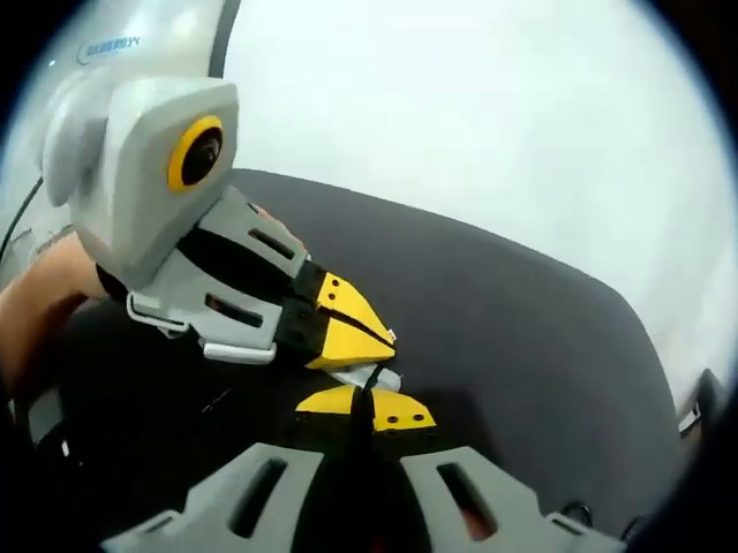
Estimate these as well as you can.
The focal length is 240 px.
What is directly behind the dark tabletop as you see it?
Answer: A plain white surface is behind the dark tabletop.
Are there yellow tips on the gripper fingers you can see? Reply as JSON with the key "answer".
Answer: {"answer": "yes"}
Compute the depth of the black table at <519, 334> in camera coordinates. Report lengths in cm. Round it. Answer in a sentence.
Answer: In camera coordinates, the black table at <519, 334> has a depth of 19 cm.
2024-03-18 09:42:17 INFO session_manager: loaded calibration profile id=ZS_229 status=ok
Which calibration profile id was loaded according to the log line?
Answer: The calibration profile id that was loaded is ZS_229.
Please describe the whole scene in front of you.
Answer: Two grey grippers with yellow fingertips meet over a dark table, with a small pale object between their tips. A person's arm is visible on the left beside the other gripper. The background is mostly white.
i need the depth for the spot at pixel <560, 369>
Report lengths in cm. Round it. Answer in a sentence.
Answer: The spot at pixel <560, 369> appears at a camera distance of 15 cm.
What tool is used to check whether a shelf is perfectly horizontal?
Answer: A spirit level
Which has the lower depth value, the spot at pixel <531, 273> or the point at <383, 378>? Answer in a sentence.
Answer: Of the two, the spot at pixel <531, 273> and the point at <383, 378>, the one nearest the camera is the point at <383, 378>.
